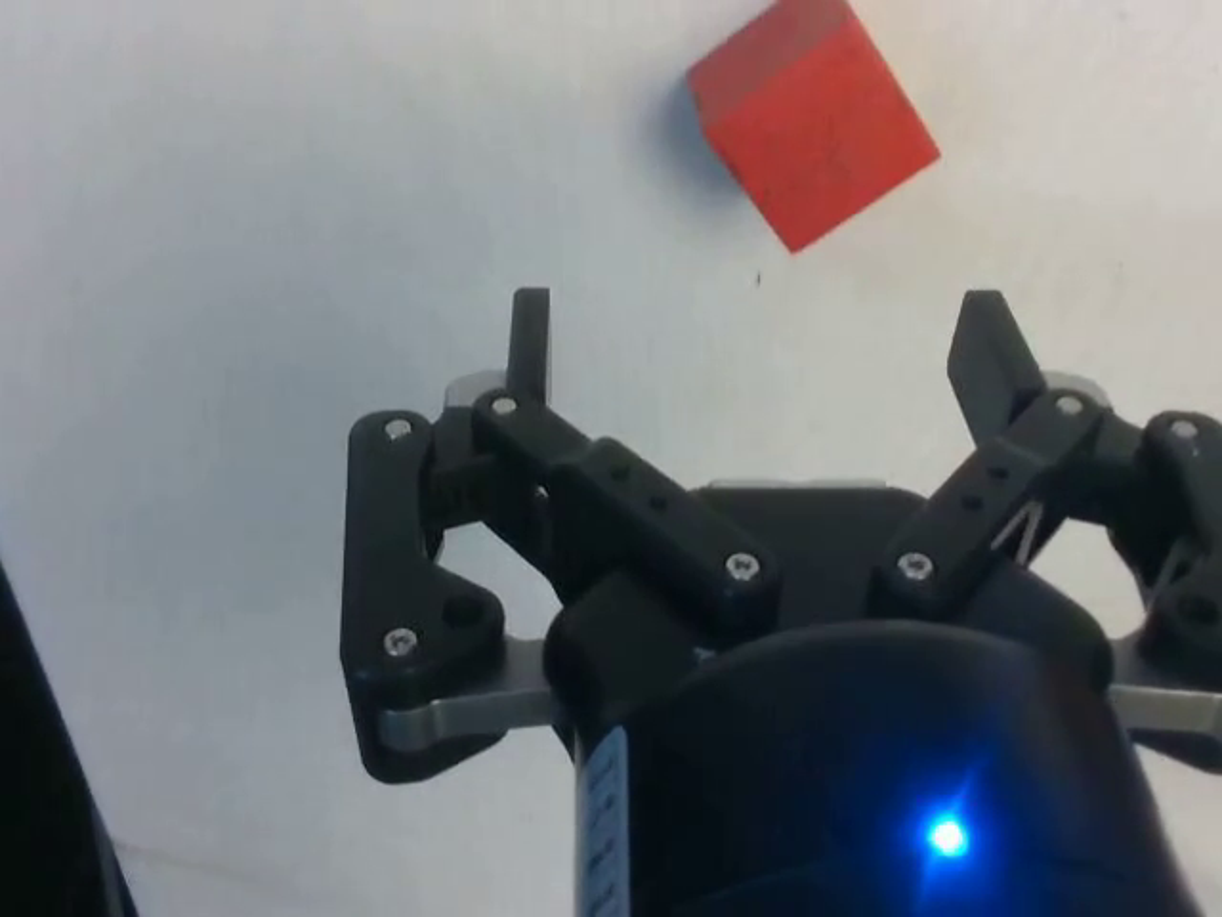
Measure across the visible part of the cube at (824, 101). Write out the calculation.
Actual size: about 4.9 cm
Edge pixels: (728, 167), (885, 61)
Size in the image = sqrt((885 - 728)^2 + (167 - 61)^2) = 189 px
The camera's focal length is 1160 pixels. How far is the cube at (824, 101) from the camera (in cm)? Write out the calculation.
Depth = focal length * actual size / size in the image = 1160 * 4.9 / 189 = 30.1 cm
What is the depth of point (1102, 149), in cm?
38.0
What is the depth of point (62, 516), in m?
0.464
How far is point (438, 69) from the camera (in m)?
0.360
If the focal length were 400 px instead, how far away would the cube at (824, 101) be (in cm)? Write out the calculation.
Depth = focal length * actual size / size in the image = 400 * 4.9 / 189 = 10.4 cm
